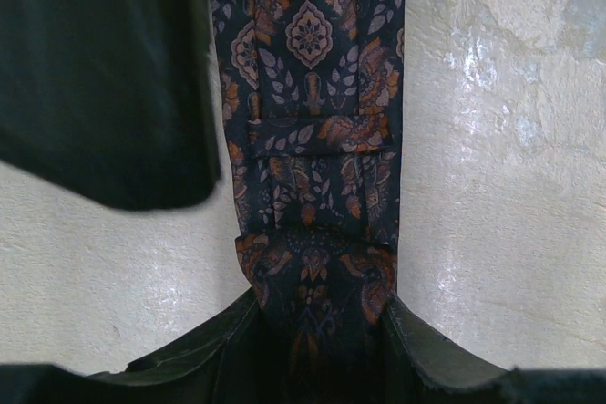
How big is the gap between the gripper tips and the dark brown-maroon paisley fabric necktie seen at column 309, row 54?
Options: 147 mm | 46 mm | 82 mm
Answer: 82 mm
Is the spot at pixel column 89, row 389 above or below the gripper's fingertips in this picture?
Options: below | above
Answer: below
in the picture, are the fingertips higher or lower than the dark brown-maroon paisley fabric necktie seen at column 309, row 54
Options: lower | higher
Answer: lower
